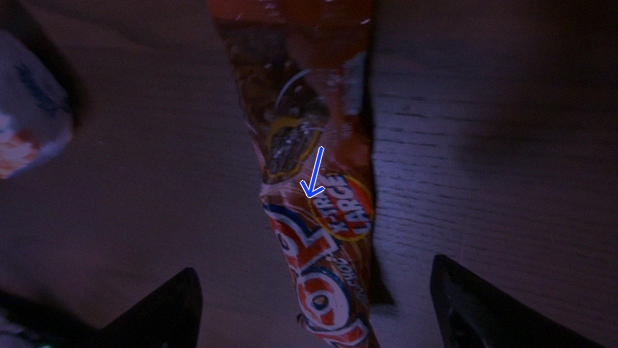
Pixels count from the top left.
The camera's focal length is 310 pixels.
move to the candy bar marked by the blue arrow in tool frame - right by 0.001 metres, up by 0.017 metres and forward by 0.028 metres
